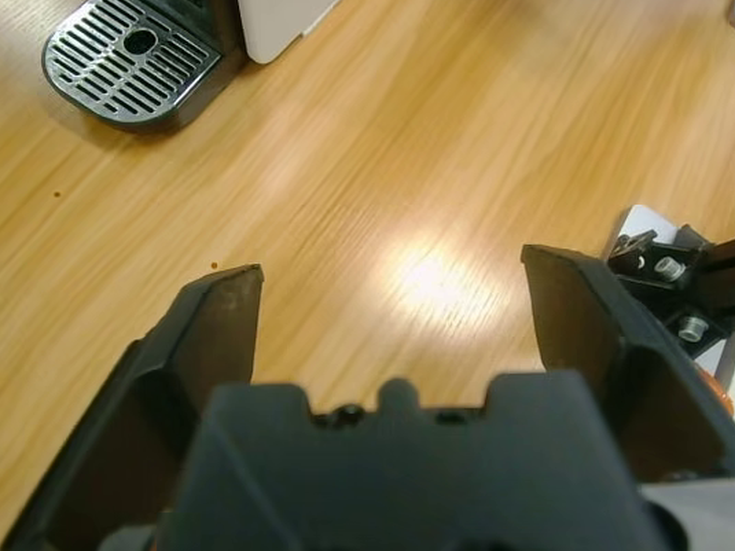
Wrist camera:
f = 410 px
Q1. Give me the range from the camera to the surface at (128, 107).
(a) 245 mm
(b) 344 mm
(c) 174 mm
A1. (a)

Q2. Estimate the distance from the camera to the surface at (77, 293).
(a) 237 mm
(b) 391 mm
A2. (a)

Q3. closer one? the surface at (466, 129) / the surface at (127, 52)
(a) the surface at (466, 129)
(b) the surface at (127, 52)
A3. (b)

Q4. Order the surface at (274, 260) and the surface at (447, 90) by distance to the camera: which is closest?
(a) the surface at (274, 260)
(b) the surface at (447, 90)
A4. (a)

